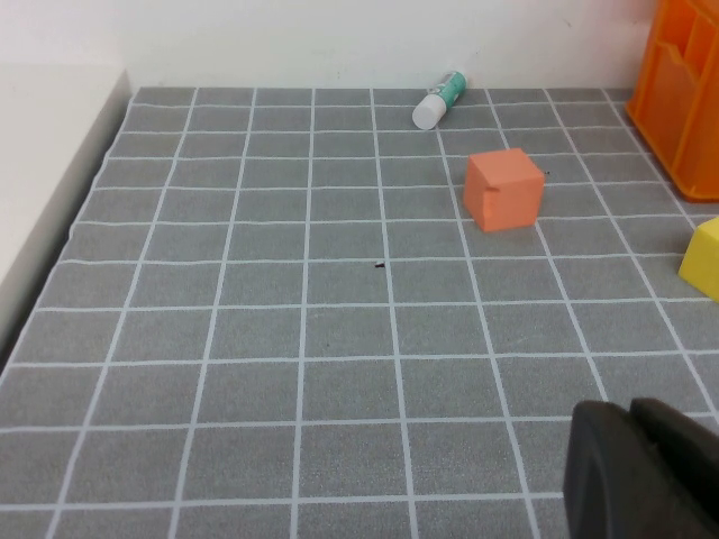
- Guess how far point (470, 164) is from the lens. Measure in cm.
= 43.1
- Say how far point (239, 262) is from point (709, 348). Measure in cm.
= 26.2
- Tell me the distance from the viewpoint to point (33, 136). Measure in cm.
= 49.1
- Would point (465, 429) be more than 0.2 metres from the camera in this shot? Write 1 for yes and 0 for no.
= 1
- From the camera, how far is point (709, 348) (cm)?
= 35.5
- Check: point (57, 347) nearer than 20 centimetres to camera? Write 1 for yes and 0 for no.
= 0
